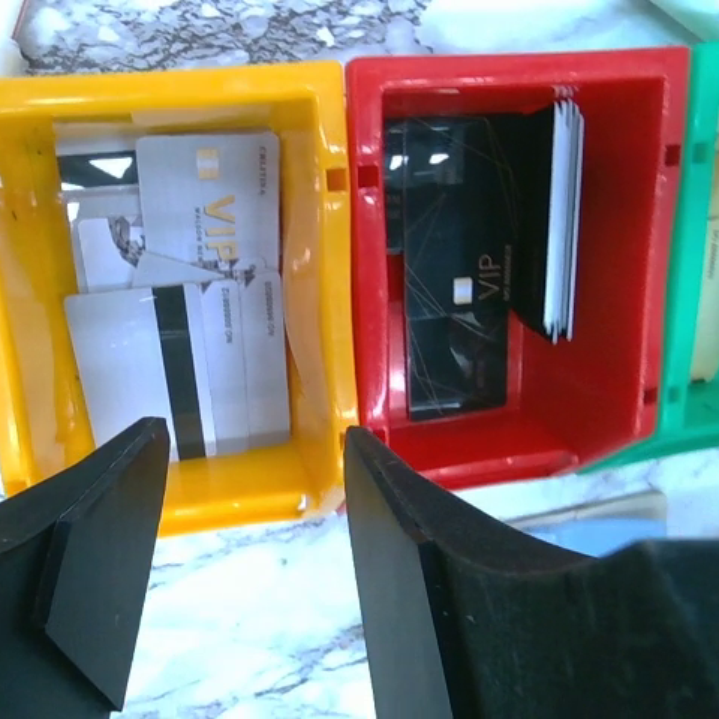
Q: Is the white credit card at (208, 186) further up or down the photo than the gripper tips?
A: Up
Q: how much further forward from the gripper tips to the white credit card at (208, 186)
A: 4.7 inches
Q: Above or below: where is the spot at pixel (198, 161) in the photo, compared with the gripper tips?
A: Above
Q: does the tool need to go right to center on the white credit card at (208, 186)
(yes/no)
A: No
